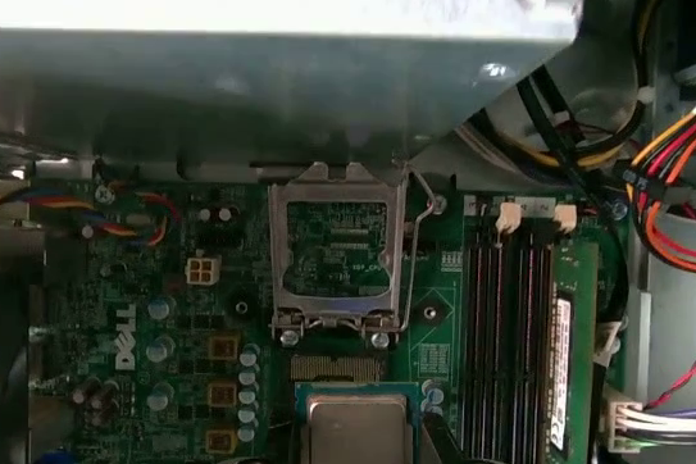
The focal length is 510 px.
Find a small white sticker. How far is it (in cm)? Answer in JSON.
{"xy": [564, 306], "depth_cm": 18.2}
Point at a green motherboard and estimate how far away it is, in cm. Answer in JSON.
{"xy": [159, 326], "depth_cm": 20.3}
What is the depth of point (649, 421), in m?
0.17
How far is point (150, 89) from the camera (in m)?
0.09
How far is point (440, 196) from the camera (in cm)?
20.1
